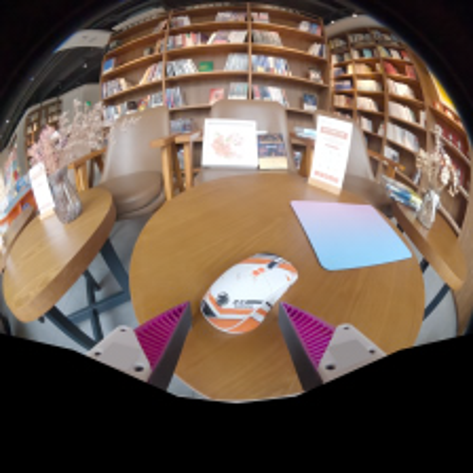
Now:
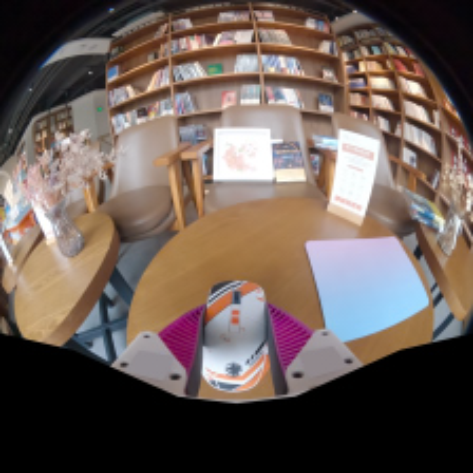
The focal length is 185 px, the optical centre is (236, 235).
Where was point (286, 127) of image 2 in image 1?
[270, 120]
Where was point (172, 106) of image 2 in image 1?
[161, 100]
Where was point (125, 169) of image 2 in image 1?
[116, 156]
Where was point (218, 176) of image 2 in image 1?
[206, 161]
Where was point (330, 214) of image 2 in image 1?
[311, 186]
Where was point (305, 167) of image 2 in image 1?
[287, 157]
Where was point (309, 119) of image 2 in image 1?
[292, 117]
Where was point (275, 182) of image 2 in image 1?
[259, 169]
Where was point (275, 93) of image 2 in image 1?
[261, 92]
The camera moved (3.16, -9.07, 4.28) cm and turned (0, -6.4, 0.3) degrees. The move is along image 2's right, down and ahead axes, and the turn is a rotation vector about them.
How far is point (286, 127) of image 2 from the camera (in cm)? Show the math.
Same point in image 1: (270, 120)
Lens distortion: too large to triangulate
Depth by eye ≈ 83.8 cm
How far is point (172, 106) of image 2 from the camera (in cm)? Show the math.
Same point in image 1: (161, 100)
Lens distortion: too large to triangulate
Depth by eye ≈ 143.1 cm
